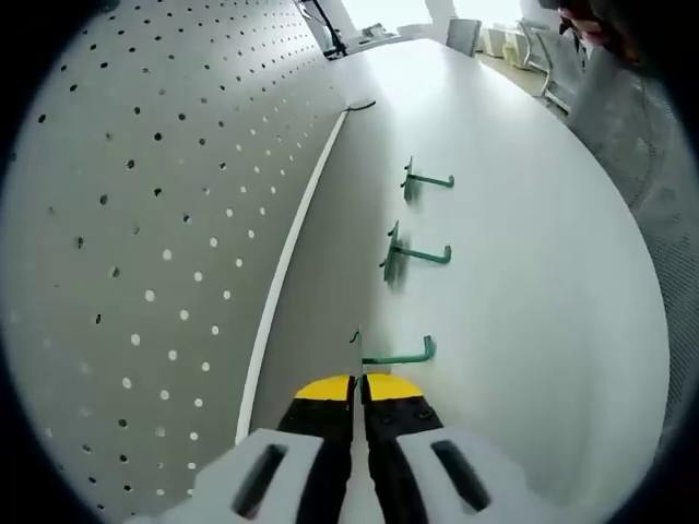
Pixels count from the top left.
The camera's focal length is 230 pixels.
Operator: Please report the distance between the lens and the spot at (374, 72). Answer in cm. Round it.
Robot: 53 cm
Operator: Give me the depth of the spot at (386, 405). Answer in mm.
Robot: 74 mm
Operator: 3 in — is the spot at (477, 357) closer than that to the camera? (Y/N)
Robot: N
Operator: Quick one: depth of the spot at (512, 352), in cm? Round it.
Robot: 10 cm
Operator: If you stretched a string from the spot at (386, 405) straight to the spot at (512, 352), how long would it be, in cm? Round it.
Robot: 8 cm
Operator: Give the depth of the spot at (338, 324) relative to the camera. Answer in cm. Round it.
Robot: 15 cm
